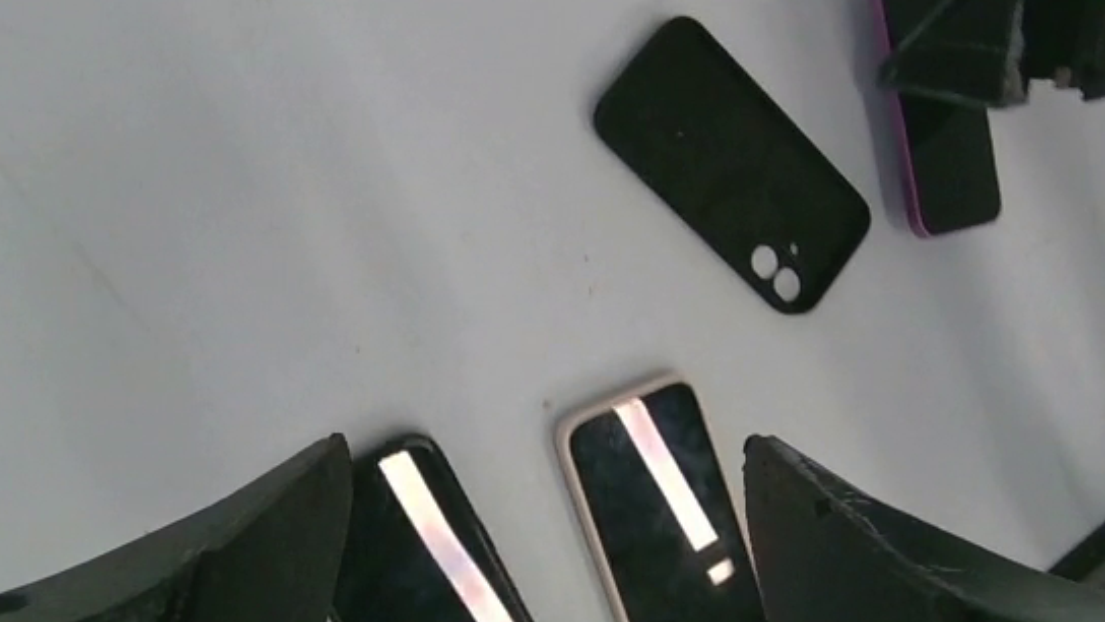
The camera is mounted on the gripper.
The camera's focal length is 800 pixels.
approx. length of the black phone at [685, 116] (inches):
6
